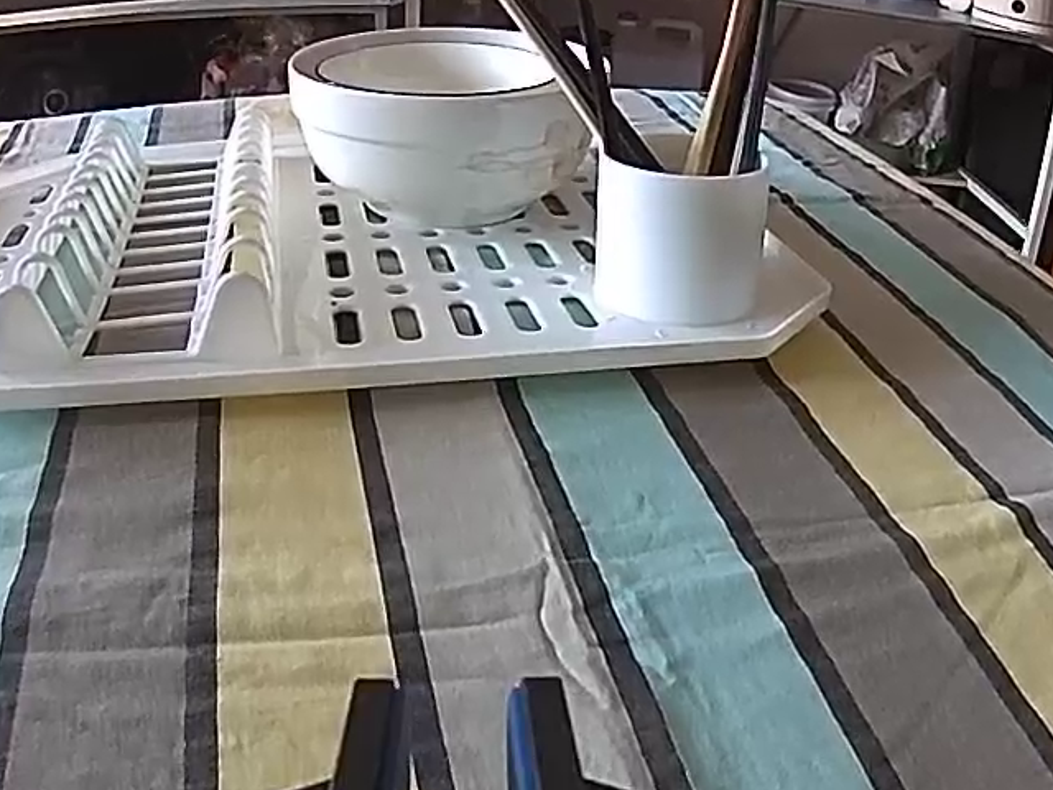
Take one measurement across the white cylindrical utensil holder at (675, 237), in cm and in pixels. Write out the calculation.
Real size ≈ 6.5 cm
Edges: (596, 235), (761, 253)
Apparent size = √((761 - 596)² + (253 - 235)²) = 166 px
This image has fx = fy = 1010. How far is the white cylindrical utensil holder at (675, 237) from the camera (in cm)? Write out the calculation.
Distance from the camera = focal length · real size / apparent size = 1010 · 6.5 / 166 = 39.5 cm
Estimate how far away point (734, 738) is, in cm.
22.8
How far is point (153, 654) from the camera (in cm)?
24.4
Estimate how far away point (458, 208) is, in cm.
45.7
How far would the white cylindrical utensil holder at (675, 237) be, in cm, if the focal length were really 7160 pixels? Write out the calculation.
Distance from the camera = focal length · real size / apparent size = 7160 · 6.5 / 166 = 280.4 cm
